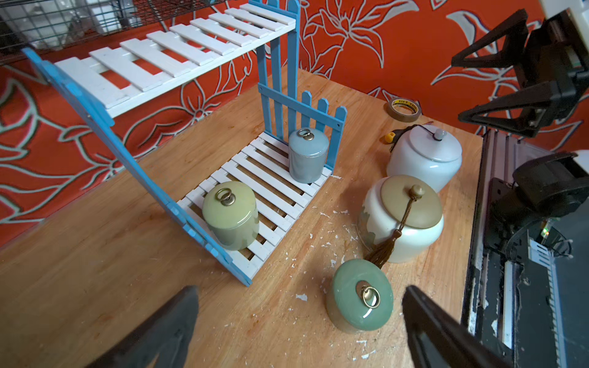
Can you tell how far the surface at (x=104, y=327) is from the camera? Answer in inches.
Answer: It's 12.0 inches away.
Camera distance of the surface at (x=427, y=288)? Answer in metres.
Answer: Maybe 0.356 metres.
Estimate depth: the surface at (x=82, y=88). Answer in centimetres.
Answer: Approximately 15.8 centimetres.
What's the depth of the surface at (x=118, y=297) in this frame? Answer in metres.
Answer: Approximately 0.327 metres.
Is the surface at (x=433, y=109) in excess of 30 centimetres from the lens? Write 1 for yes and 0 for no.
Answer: 1
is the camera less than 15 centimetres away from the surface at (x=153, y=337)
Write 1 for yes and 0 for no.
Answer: 1
